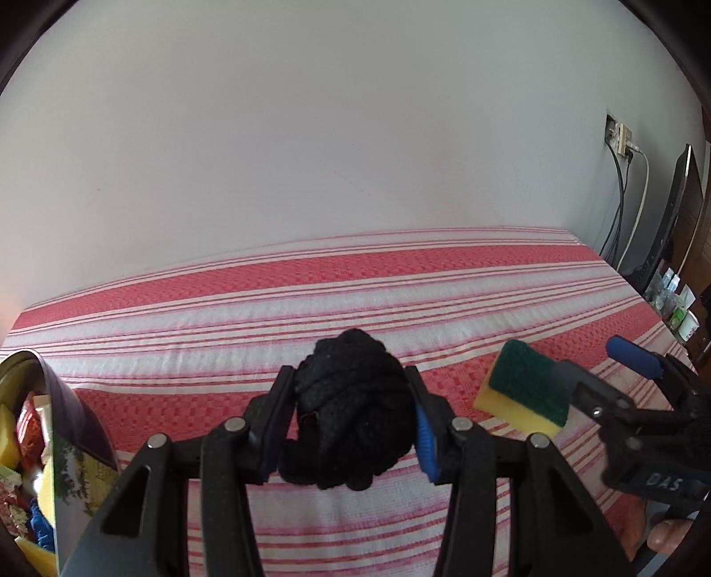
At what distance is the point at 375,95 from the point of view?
0.749 ft

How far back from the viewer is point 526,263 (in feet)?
0.953

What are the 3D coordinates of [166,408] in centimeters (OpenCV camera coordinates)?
(-13.5, 7.8, 15.8)

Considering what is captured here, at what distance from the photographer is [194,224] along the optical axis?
28.3 centimetres

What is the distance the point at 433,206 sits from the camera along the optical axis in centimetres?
33.4

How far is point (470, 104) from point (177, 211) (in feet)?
1.248

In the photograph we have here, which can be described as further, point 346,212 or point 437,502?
point 346,212

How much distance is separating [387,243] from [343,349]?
24.4cm

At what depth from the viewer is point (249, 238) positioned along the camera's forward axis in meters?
0.314

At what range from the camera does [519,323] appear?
0.703ft

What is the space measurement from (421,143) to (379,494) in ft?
1.109

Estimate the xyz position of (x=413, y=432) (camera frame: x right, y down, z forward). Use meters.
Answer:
(0.024, 0.047, 0.089)

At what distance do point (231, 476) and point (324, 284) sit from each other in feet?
0.721

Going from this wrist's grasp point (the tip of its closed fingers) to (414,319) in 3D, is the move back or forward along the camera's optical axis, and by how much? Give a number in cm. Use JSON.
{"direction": "forward", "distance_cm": 9.5}

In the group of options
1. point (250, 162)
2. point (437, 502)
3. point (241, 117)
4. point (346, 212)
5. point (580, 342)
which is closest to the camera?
point (437, 502)

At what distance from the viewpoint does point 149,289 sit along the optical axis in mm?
268

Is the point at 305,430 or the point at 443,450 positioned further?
the point at 305,430

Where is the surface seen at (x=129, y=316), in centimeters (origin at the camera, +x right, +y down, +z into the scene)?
(-24.5, 1.5, 23.2)

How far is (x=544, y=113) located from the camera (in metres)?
0.248

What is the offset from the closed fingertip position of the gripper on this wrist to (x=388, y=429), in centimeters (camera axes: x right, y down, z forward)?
(1.4, 0.8, -4.7)

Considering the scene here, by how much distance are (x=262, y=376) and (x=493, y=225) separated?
1.266 feet

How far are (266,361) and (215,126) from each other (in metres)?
0.242

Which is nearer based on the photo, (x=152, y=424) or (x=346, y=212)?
(x=152, y=424)

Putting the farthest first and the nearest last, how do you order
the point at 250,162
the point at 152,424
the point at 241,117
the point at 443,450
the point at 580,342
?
the point at 250,162 > the point at 241,117 > the point at 580,342 > the point at 152,424 > the point at 443,450

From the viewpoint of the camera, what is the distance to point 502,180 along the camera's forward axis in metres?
0.321

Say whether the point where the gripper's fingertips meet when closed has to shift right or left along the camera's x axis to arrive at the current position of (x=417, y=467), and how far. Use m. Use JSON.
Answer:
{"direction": "right", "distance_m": 0.040}

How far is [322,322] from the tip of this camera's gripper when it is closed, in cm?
9.9
